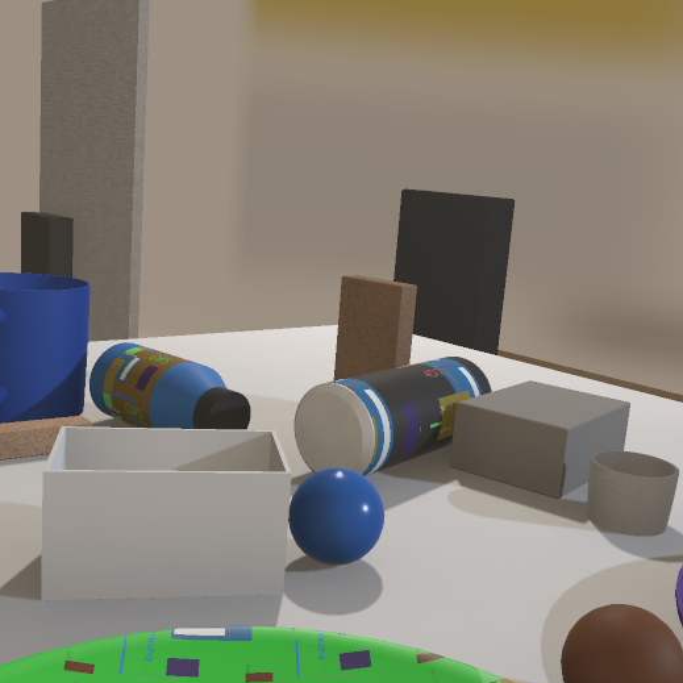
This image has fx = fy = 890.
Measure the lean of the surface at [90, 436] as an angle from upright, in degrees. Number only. 0
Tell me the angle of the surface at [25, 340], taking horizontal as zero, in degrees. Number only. 89
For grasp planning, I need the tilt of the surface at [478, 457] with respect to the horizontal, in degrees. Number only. 90
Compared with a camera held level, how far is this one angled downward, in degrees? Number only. 10
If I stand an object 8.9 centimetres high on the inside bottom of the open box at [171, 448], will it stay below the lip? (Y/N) N
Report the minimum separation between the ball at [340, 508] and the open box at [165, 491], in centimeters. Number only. 0.5
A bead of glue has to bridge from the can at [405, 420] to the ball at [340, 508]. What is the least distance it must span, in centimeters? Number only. 6.2
